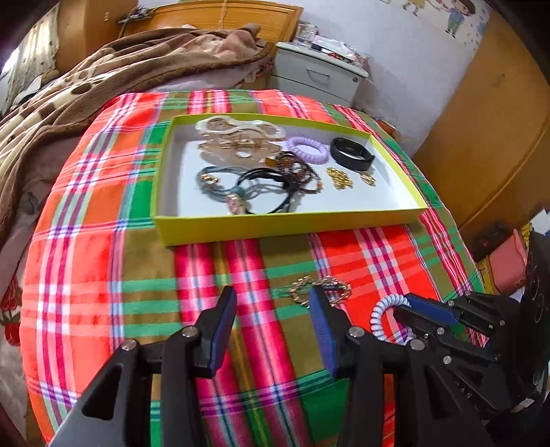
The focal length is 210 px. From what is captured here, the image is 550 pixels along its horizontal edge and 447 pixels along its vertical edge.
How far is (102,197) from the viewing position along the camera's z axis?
0.494 ft

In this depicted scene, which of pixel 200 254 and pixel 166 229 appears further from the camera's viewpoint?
pixel 200 254

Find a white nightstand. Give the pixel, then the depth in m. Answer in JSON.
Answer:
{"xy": [320, 74], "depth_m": 0.678}

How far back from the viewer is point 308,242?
176mm

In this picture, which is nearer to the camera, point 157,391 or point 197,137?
point 157,391

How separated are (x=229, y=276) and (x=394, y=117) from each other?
143.4 centimetres

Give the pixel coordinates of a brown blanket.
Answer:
(103, 76)

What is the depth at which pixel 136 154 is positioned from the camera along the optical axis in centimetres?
18.8

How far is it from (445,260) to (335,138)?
0.743ft

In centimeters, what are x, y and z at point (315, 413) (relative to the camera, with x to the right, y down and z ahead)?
(2.9, 11.8, 10.2)

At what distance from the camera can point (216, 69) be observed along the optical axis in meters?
0.456

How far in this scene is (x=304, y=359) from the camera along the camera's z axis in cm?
12.4

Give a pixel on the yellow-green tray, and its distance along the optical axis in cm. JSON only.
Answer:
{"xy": [275, 227], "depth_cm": 15.6}

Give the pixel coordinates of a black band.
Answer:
[352, 158]

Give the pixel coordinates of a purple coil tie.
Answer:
[307,150]

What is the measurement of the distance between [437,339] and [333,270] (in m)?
0.106

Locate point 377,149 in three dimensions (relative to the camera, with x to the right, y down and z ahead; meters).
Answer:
(0.155, -0.129, 0.265)

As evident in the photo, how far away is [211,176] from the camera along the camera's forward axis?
0.567 ft

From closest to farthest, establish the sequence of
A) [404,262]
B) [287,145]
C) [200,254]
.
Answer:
[200,254] < [404,262] < [287,145]

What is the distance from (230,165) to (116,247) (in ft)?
0.422

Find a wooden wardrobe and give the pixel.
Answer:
(481, 138)

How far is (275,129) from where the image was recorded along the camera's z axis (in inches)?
8.00

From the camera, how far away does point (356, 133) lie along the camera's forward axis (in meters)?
0.268
